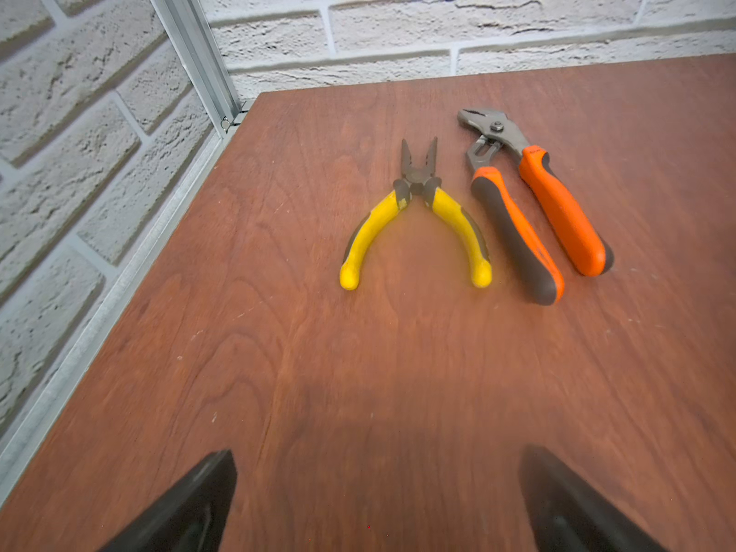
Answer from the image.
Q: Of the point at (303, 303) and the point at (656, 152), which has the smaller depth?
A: point at (303, 303)
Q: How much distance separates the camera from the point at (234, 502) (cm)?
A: 14.4
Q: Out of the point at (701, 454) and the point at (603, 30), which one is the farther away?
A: point at (603, 30)
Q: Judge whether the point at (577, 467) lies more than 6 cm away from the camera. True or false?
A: true
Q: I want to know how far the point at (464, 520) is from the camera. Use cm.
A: 12.5
